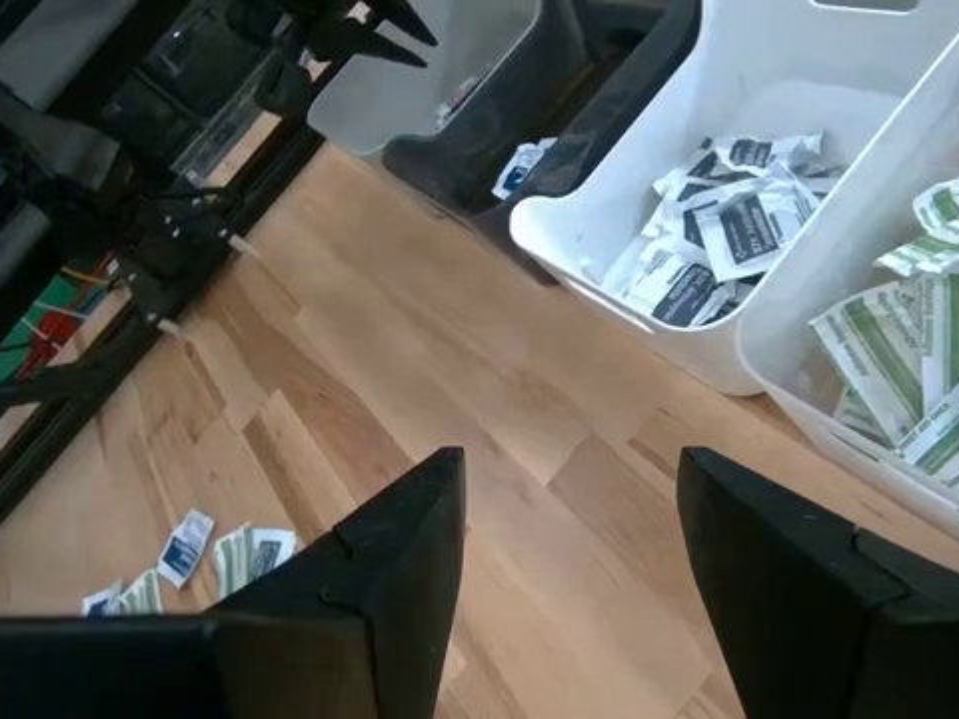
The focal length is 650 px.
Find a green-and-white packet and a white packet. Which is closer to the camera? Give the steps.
Green-and-white packet: at (870, 332), depth ~ 24.5 cm
White packet: at (190, 538), depth ~ 46.9 cm
Comparison: 24.5 < 46.9
Answer: green-and-white packet
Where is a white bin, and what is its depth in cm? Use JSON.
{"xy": [798, 66], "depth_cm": 35.6}
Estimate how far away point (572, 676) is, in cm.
28.4
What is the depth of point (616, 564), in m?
0.30
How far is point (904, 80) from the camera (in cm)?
31.4
